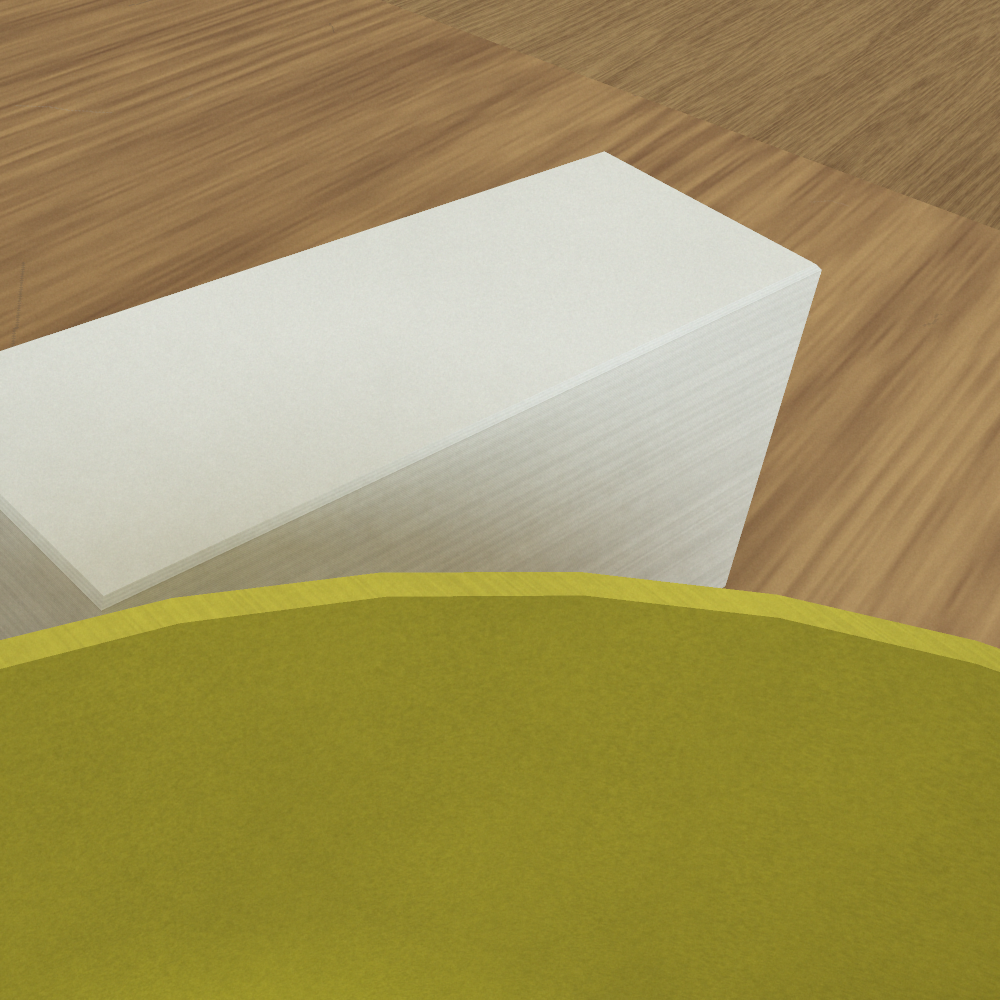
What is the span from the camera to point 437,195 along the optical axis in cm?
42.6

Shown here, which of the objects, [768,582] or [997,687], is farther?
[768,582]

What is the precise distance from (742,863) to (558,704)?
0.028 metres

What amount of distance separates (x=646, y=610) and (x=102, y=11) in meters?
0.451

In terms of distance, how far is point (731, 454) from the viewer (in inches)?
10.51

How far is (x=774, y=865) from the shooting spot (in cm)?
13.9

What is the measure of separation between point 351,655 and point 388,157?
0.344m

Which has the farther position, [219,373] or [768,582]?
[768,582]

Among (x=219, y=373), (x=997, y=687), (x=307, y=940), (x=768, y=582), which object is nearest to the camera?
(x=997, y=687)

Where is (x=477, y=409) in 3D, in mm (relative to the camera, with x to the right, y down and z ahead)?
(-3, -13, 204)

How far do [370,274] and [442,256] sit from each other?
0.014 m

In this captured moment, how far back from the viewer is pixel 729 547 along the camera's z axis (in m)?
0.290

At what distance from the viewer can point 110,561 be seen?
16.9cm

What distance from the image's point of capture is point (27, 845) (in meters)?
0.118

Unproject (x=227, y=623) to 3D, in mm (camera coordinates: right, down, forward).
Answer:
(-22, 10, 114)

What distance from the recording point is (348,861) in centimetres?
13.7

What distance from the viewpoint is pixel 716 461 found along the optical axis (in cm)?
26.4

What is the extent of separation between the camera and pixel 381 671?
0.123m

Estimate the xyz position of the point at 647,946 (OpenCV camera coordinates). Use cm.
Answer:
(1.6, 4.7, 15.0)

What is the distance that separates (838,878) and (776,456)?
211mm

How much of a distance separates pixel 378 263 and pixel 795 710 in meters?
0.129

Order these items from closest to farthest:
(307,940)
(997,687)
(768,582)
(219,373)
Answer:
1. (997,687)
2. (307,940)
3. (219,373)
4. (768,582)

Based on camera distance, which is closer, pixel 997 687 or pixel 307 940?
pixel 997 687
